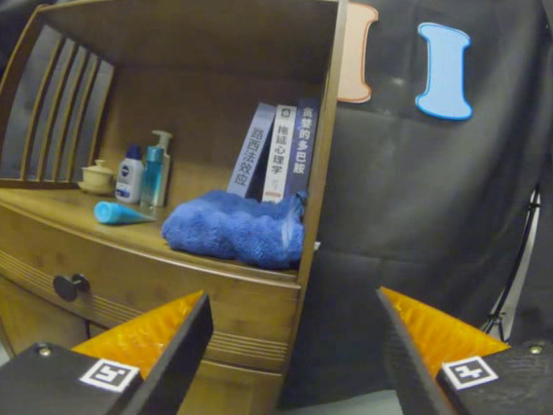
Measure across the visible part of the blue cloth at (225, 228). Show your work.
Real size ≈ 17.4 cm
Edge pixels: (162, 226), (303, 231)
Size in the image = √((303 − 162)² + (231 − 226)²) = 141 px
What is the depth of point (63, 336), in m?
0.350
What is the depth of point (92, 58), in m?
0.660
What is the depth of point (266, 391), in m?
0.344
